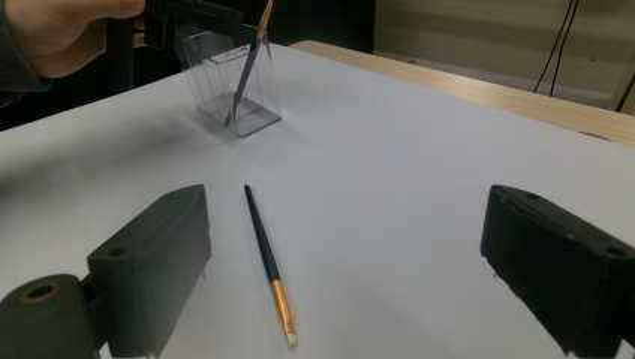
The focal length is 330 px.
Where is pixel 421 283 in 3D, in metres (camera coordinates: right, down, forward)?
(0.065, 0.065, 0.202)

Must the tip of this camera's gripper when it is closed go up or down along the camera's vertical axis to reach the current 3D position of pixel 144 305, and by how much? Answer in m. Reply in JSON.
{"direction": "down", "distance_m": 0.018}

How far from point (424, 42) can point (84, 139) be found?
145.4 cm

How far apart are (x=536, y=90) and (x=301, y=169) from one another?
4.428 ft

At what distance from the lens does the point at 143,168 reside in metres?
0.343

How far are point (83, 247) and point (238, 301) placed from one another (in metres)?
0.153

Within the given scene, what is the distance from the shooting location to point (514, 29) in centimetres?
123.0

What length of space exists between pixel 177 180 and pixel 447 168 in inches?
9.94

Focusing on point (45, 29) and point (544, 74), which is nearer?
point (45, 29)

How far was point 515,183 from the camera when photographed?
10.23 inches

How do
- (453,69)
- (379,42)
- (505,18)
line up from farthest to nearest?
(379,42)
(453,69)
(505,18)

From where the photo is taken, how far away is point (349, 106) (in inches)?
15.46

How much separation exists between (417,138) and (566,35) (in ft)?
4.032

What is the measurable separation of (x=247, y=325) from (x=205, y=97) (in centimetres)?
28.2

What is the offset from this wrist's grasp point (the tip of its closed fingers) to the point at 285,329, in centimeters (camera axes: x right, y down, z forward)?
(-2.7, 7.9, 7.1)

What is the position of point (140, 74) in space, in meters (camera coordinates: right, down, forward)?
(-0.417, -0.247, 0.761)

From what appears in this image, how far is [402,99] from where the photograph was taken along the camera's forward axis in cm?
39.0

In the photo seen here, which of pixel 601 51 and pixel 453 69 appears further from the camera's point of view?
pixel 453 69

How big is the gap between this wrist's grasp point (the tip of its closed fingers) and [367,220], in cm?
14.1

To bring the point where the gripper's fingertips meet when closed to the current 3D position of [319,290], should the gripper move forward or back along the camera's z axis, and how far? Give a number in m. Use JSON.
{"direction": "forward", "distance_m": 0.094}

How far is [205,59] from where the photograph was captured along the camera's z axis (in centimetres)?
32.4

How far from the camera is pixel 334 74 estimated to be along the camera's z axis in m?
0.477

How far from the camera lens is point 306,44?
2.190 feet

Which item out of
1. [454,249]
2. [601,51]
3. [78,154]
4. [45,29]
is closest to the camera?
[454,249]

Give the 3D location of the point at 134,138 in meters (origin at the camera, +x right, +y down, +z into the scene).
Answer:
(-0.225, -0.050, 0.398)

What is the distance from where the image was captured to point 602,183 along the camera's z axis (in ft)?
0.814

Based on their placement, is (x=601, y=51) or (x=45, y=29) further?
(x=601, y=51)
